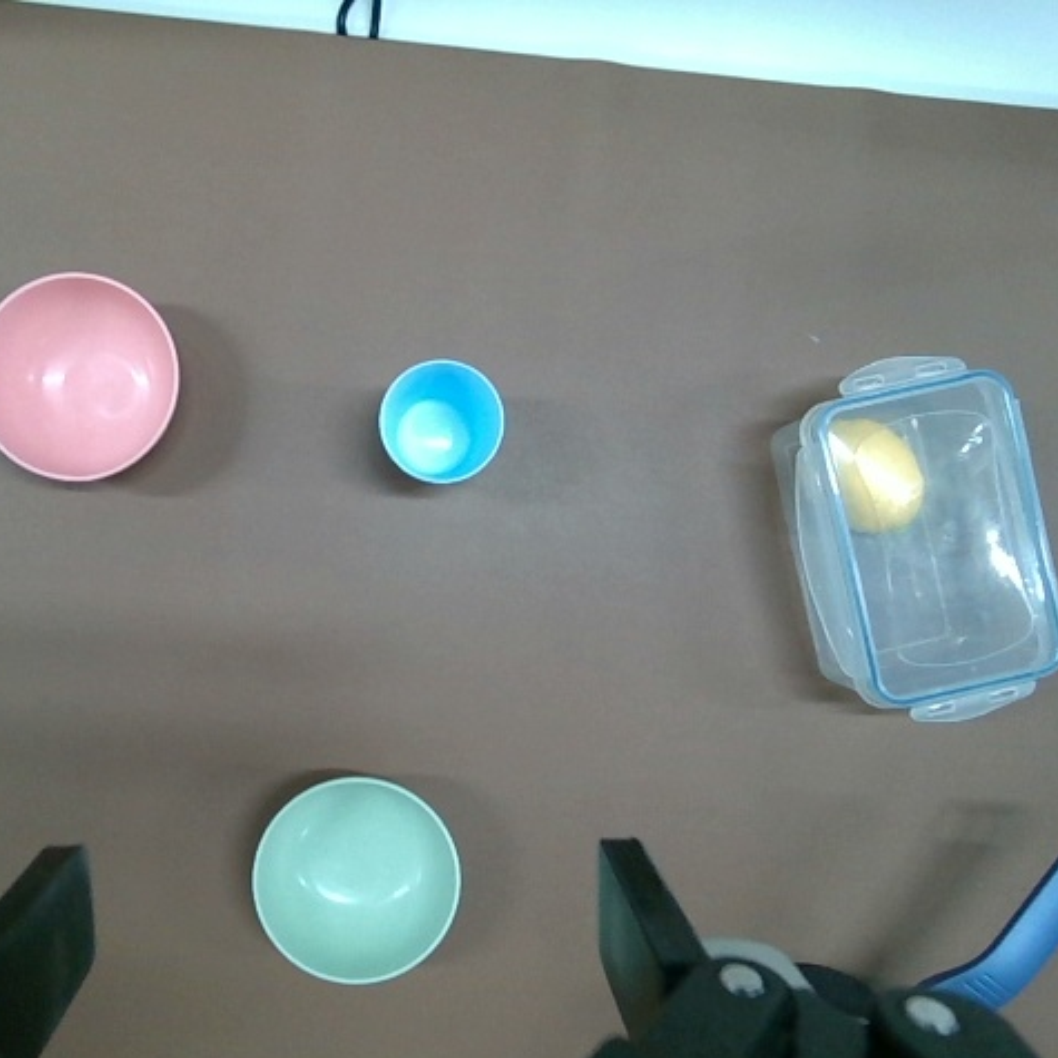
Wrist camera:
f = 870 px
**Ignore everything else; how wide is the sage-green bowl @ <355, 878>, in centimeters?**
13.7cm

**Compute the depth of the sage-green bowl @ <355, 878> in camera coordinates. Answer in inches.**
23.7in

